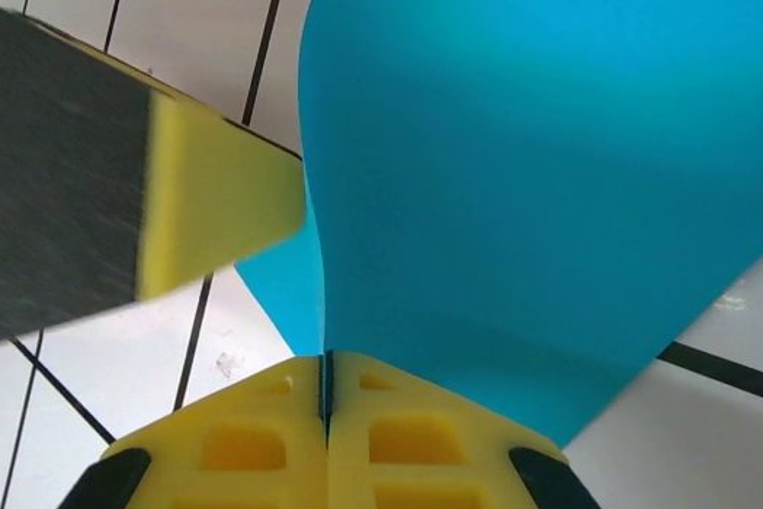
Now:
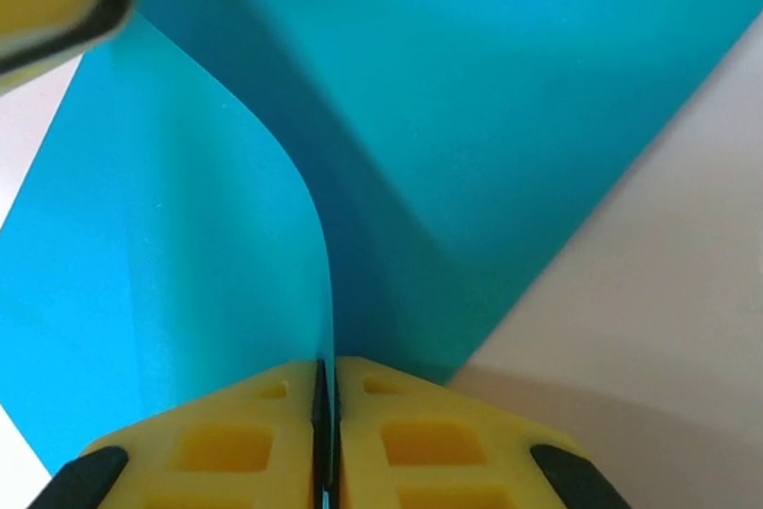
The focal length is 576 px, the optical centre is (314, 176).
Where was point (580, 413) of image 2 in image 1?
out of view
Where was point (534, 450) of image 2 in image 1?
on the gripper
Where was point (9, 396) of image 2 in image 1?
[297, 297]
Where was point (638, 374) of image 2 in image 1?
out of view
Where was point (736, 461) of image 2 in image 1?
out of view
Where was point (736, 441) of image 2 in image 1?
out of view
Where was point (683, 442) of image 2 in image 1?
out of view
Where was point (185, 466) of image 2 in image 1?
on the gripper
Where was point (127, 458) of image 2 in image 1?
on the gripper
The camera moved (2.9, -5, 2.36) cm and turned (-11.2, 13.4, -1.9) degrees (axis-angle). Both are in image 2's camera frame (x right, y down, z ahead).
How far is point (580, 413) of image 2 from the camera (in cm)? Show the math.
In image 1: out of view, so can't triangulate
Depth ≈ 7.9 cm
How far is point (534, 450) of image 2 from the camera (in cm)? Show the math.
In image 1: it moves with the camera, so can't triangulate
Depth ≈ 6.2 cm
